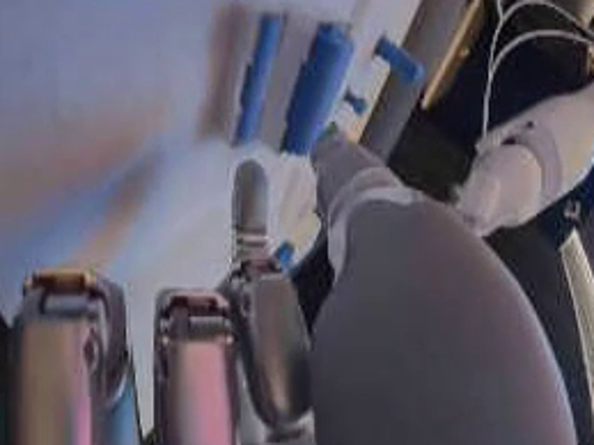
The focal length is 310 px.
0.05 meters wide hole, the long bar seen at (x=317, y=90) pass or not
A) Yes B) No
A) Yes
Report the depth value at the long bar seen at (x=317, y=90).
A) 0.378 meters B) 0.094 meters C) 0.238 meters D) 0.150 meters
D) 0.150 meters
